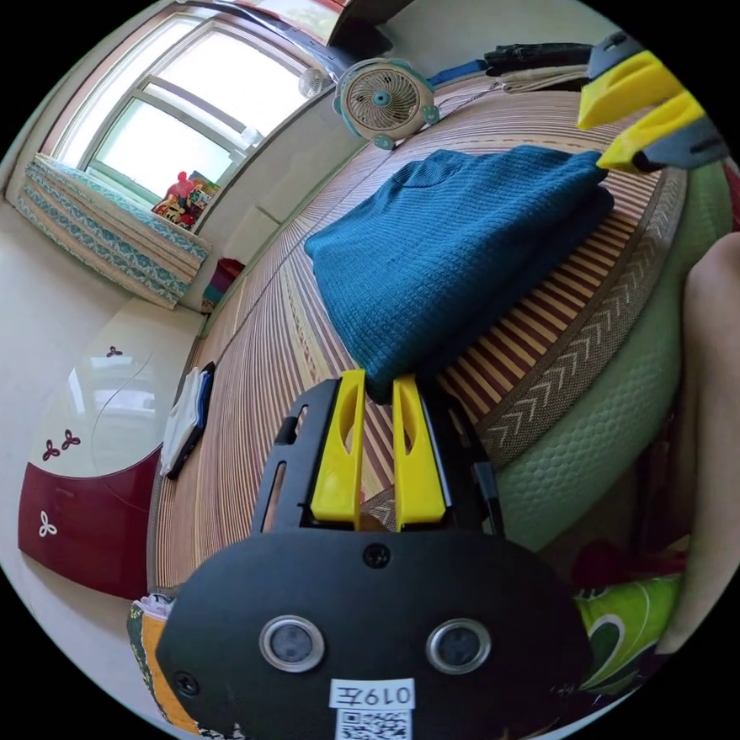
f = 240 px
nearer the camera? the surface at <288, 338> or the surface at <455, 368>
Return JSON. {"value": "surface at <455, 368>"}
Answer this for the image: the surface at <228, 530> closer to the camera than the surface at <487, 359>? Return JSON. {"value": false}
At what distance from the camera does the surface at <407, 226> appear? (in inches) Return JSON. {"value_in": 10.9}
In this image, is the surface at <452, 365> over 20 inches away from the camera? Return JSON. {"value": false}
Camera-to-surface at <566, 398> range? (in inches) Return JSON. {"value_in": 5.5}
